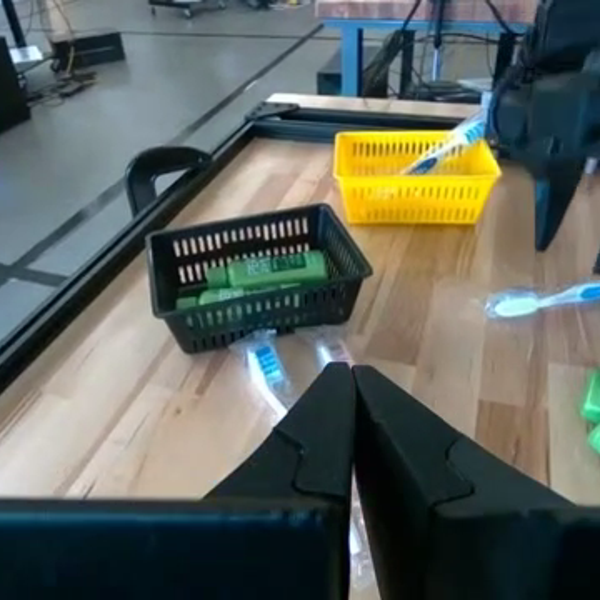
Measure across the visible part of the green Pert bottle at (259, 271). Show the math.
Actual span ≈ 9.8 cm
Edge pixels: (205, 278), (325, 264)
Span in the image = √((325 − 205)² + (278 − 264)²) = 121 px
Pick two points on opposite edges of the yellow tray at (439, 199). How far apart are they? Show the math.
Actual span ≈ 14.8 cm
Edge pixels: (335, 178), (499, 178)
Span in the image = 499 − 335 = 164 px
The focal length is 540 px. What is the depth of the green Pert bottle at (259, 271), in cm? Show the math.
Depth = focal length × actual span / span in the image = 540 × 9.8 / 121 = 43.7 cm
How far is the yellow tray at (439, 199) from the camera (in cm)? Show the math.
Depth = focal length × actual span / span in the image = 540 × 14.8 / 164 = 48.7 cm
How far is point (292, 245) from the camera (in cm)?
47.5
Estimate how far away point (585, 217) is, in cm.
53.5
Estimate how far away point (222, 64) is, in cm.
446.4
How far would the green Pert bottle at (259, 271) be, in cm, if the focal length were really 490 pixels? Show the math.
Depth = focal length × actual span / span in the image = 490 × 9.8 / 121 = 39.7 cm
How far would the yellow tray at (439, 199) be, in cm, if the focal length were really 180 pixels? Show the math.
Depth = focal length × actual span / span in the image = 180 × 14.8 / 164 = 16.2 cm
